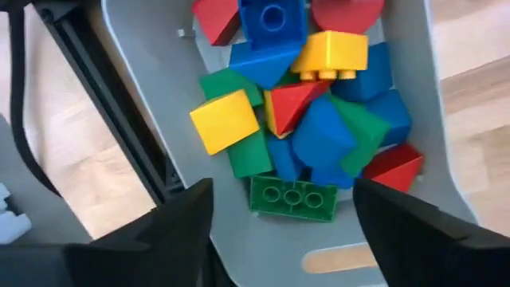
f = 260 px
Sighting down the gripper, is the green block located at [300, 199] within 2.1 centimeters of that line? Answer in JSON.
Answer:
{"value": false}
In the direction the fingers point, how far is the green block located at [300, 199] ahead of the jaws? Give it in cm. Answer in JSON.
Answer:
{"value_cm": 6.6}
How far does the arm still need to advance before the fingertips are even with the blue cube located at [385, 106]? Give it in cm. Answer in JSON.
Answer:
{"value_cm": 7.4}
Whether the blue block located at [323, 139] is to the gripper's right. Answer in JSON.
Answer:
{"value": true}
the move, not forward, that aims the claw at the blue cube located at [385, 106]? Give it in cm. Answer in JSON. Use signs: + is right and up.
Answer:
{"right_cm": 7.5, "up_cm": 2.2}
